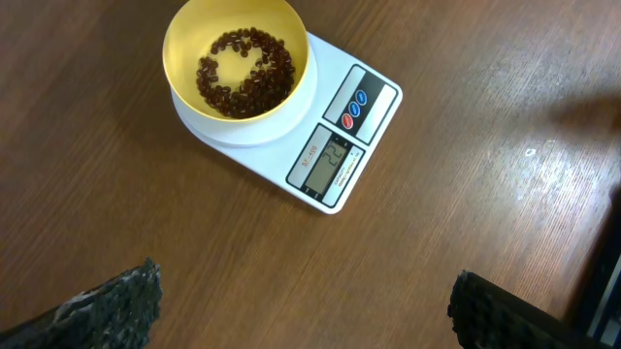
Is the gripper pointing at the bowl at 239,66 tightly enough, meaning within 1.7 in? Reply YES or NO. NO
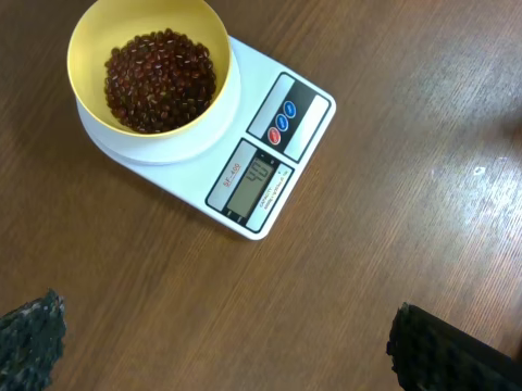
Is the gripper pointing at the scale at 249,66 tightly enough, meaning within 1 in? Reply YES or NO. NO
